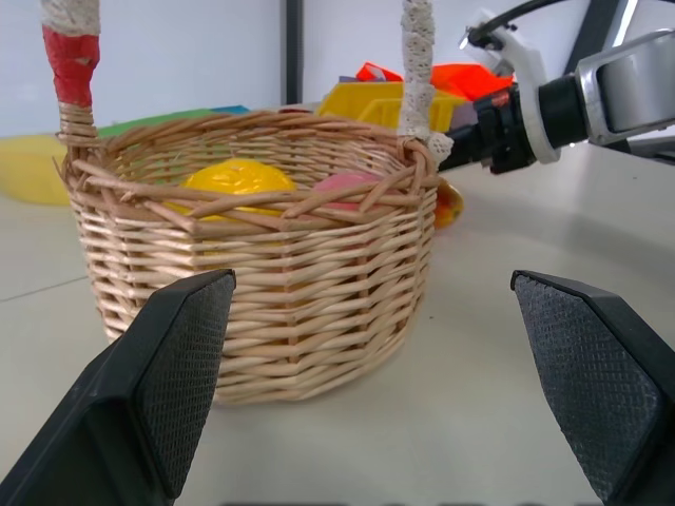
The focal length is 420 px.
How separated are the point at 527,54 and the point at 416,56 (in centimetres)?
11.0

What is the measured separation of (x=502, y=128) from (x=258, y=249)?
0.770 ft

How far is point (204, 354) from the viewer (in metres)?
0.082

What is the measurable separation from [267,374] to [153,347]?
0.118 m

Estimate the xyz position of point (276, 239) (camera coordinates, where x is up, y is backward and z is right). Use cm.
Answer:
(0.5, -14.9, -2.2)

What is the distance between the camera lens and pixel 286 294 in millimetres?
159

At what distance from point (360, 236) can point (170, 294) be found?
9.6 centimetres

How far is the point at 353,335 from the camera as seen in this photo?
18.4cm

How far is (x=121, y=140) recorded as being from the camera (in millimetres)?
227

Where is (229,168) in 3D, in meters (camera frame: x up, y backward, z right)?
(0.054, -0.259, -0.067)

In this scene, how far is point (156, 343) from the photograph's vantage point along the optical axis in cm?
6.5

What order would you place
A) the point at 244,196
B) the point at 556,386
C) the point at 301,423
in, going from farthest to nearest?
the point at 301,423, the point at 244,196, the point at 556,386

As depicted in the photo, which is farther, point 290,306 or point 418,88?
point 418,88

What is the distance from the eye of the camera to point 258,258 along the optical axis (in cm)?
15.2

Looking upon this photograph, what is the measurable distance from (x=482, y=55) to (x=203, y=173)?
208 millimetres

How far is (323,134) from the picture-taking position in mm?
298

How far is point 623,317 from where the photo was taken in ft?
0.230

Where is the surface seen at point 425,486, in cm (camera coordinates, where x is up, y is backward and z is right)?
(-9.7, -17.3, 3.7)

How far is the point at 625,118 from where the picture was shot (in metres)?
0.263

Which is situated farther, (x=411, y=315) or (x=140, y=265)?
(x=411, y=315)

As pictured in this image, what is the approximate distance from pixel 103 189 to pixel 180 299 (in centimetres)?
10.9

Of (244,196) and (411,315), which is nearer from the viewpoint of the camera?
(244,196)

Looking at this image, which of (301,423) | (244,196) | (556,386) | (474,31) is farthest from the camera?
(474,31)
